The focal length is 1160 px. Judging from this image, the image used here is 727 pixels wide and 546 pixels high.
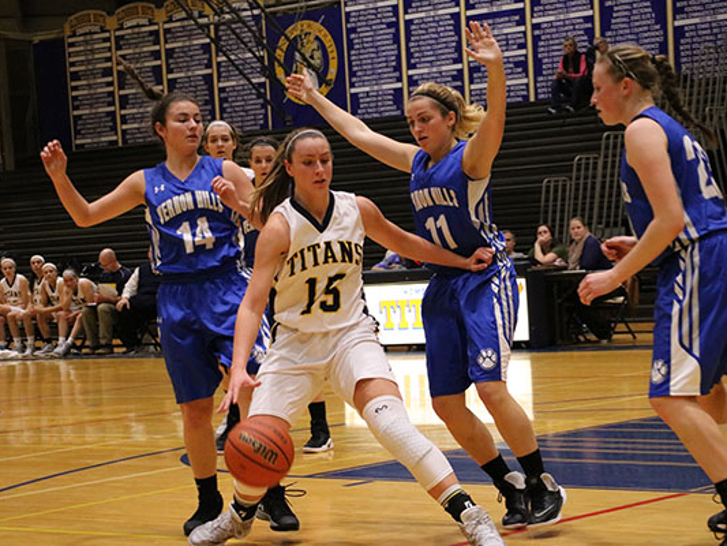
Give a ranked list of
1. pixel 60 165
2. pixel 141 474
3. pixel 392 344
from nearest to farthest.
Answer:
1. pixel 60 165
2. pixel 141 474
3. pixel 392 344

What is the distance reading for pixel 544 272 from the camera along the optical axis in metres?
12.1

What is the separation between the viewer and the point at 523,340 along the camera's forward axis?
12386 millimetres

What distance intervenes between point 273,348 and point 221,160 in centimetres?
108

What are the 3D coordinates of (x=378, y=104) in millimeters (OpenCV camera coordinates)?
(253, -2840, 19610)

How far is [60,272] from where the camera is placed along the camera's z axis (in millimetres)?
17820

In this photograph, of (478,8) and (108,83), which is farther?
(108,83)

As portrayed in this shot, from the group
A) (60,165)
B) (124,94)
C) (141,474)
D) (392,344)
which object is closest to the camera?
(60,165)

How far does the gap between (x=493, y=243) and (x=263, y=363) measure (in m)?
1.03

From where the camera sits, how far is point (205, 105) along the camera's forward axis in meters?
21.3

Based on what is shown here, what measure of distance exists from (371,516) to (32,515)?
4.89ft

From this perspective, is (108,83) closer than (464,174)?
No

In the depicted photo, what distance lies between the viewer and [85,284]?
15.3 m

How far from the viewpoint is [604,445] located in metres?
5.86

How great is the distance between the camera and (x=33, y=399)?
10.3 m

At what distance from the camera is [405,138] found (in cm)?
1814

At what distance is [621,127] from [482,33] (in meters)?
12.1

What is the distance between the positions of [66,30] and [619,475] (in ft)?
65.2

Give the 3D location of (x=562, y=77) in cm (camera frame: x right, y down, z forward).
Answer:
(272, -267, 1589)

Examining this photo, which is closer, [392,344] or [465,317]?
[465,317]

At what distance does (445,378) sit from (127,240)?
15375 millimetres

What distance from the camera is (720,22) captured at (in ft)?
55.0

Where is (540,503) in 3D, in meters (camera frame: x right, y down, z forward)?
(0.64, 0.84, 4.23)
